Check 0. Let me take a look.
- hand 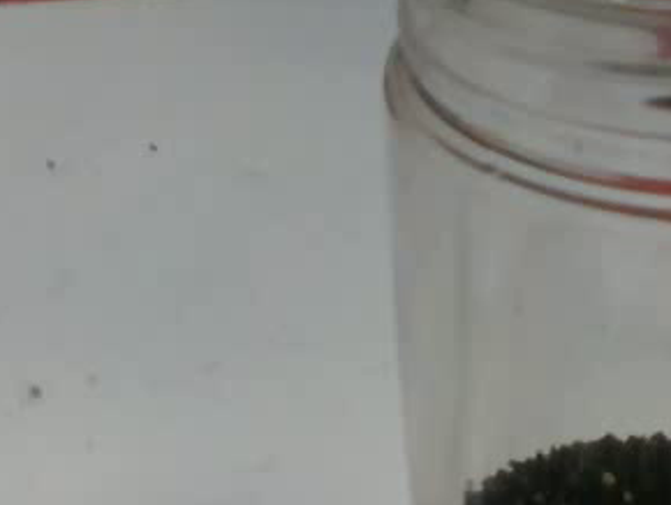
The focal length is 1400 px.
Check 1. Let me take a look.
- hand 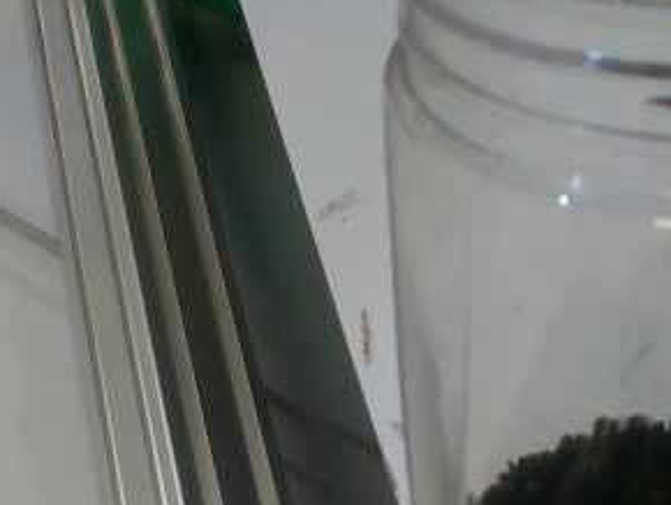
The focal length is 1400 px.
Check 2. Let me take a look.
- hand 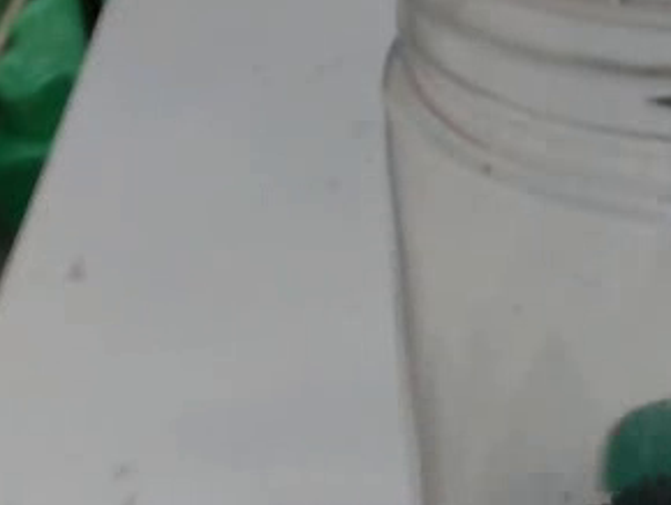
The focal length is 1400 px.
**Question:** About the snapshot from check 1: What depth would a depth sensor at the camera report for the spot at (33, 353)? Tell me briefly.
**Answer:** About 67.1 cm.

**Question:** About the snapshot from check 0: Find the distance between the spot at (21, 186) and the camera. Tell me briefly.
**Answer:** The spot at (21, 186) sits about 54.0 cm away.

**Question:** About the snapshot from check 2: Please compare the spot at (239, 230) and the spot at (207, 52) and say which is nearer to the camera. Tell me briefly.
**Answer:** The spot at (239, 230), I think.

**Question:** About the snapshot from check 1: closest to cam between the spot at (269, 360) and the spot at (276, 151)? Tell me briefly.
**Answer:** Pretty sure it's the spot at (269, 360).

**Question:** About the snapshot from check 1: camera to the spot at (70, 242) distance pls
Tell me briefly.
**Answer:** Approximately 70.3 cm.

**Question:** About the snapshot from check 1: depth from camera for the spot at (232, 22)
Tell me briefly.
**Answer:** Maybe 89.9 cm.

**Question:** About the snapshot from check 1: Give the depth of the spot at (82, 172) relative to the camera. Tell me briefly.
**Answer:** Depth: 70.9 cm.

